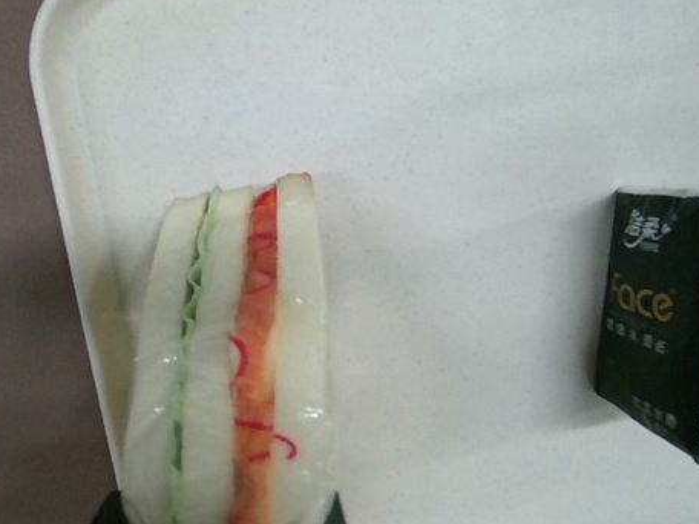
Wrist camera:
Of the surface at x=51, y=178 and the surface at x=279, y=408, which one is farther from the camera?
the surface at x=51, y=178
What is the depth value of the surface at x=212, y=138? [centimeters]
19.2 cm
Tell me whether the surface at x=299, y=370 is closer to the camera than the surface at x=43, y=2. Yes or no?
yes
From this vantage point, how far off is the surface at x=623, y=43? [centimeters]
20.6 cm
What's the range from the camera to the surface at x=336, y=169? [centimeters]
19.9 cm
